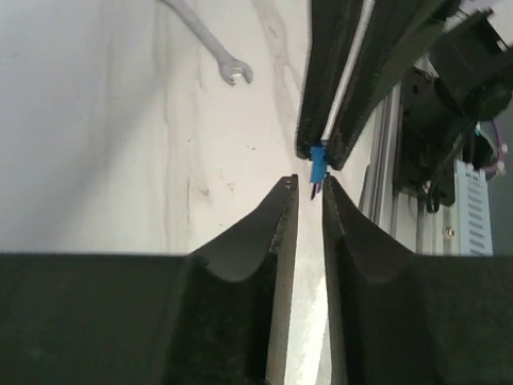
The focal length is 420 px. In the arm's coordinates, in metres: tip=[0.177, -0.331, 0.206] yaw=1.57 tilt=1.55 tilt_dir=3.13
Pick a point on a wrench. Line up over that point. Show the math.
Wrench: pixel (232, 68)
Spot straight below the gripper: (293, 181)
Offset right in the image ~ -0.007 m
Offset up in the image ~ 0.242 m
Image right, in the arm's axes = (cos(yaw), sin(yaw)) = (cos(1.57), sin(1.57)) = (0.001, 1.000)
Image up, in the arm's axes = (-sin(yaw), cos(yaw)) = (-1.000, 0.001)
Move = offset right * image right + offset up * image up = -0.007 * (0.001, 1.000) + 0.242 * (-1.000, 0.001) = (-0.242, -0.007) m
New position = tip + move = (0.177, -0.331) + (-0.242, -0.007) = (-0.065, -0.338) m
Distance to move = sqrt((-0.242)**2 + (-0.007)**2) = 0.242 m
Lined up before the move (within 0.02 m)? 0.242 >= 0.02, so no
